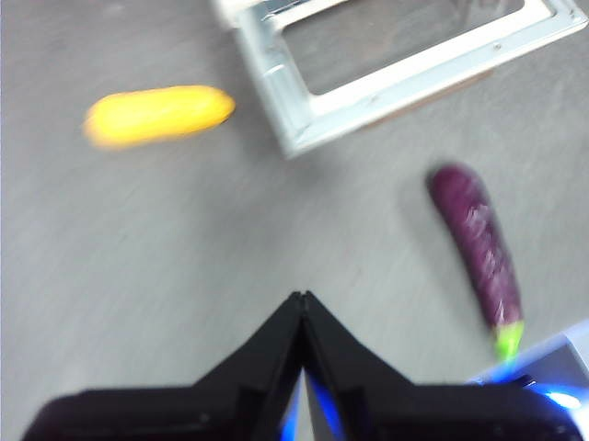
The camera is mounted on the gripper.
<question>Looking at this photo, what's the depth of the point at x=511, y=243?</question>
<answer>15.4 in.</answer>
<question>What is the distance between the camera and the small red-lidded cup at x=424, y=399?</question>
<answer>Small red-lidded cup not visible.</answer>
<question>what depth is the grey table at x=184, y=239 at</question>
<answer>16.6 in.</answer>
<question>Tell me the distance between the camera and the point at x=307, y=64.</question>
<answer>18.0 in.</answer>
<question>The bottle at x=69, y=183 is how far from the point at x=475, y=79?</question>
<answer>Can't see any bottle.</answer>
